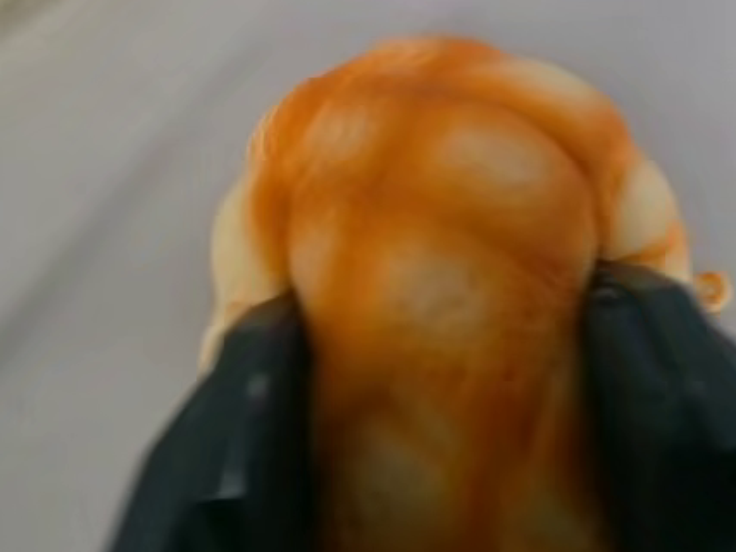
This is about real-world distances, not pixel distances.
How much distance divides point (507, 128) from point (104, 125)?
87 mm

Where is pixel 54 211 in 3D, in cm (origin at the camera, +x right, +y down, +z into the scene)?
(-5.7, -1.2, 12.4)

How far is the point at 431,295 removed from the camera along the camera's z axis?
0.077 metres

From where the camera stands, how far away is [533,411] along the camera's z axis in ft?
0.248

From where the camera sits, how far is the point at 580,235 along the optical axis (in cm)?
8.1

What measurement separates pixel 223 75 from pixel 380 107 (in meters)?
0.066

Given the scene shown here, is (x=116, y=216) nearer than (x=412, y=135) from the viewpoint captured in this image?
No

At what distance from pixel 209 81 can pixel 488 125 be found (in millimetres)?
76

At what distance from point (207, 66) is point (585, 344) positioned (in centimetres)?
9.9

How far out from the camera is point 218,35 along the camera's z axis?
0.467 ft

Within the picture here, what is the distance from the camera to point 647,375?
6.7 centimetres

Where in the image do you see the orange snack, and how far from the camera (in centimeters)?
(435,278), 7.7 centimeters

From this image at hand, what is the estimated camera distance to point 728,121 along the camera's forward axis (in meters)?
0.118

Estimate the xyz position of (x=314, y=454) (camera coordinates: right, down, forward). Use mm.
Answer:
(-6, 21, 81)

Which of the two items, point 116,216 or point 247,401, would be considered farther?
point 116,216

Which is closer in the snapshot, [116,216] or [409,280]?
[409,280]

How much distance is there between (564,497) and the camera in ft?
0.247

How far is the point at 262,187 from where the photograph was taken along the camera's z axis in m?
0.089
